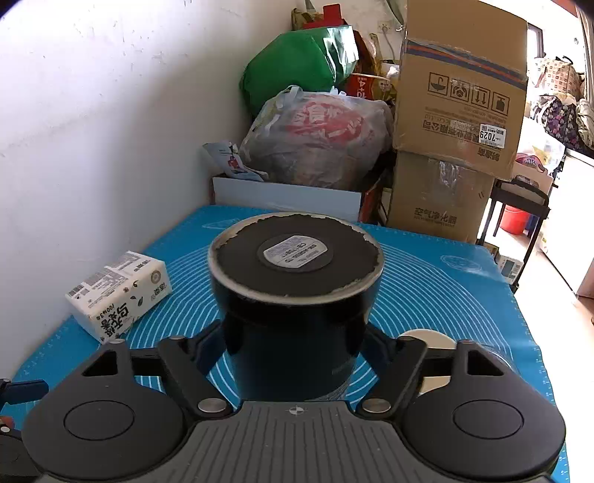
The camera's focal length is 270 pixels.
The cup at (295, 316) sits 81 mm from the camera.
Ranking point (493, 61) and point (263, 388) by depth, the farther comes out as point (493, 61).
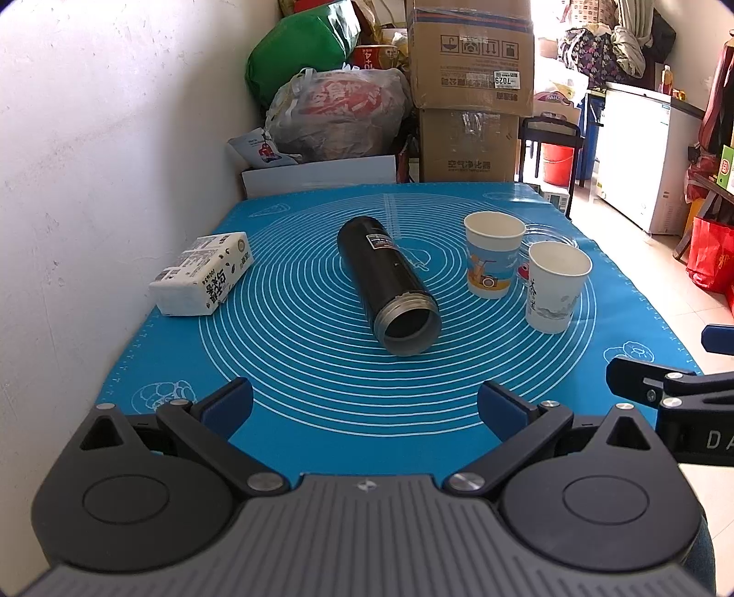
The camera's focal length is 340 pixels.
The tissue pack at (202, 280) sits 350 mm from the camera.
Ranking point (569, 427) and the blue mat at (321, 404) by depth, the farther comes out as the blue mat at (321, 404).
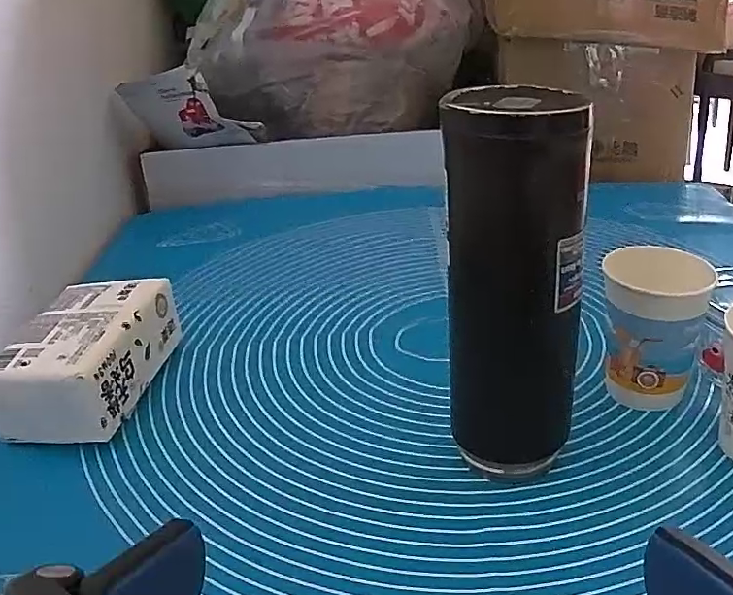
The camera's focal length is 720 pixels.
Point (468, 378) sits 336 mm from the camera.
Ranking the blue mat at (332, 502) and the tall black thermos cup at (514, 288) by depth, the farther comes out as the blue mat.
